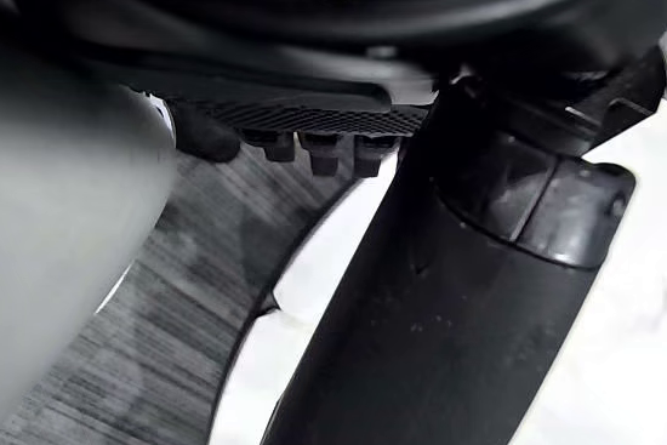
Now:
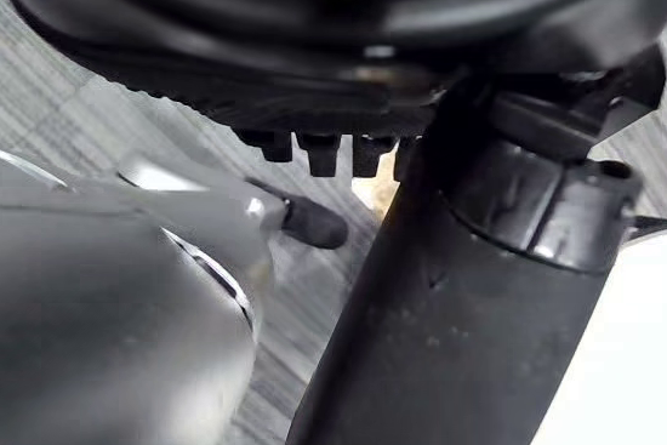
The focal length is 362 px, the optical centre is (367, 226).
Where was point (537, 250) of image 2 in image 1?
moved
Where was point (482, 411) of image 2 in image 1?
moved
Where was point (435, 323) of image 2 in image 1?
moved
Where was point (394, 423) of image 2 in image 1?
moved
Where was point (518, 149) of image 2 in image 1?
moved
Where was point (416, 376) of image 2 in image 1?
moved
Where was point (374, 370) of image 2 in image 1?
moved
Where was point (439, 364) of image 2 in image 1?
moved
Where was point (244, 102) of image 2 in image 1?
on the gripper
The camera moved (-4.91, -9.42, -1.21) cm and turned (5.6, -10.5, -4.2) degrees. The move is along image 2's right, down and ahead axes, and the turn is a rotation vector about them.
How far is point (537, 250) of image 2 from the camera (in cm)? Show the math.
Same point in image 1: it moved, so can't triangulate
Estimated depth ≈ 6.0 cm
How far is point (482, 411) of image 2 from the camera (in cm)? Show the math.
Same point in image 1: it moved, so can't triangulate
Estimated depth ≈ 6.7 cm
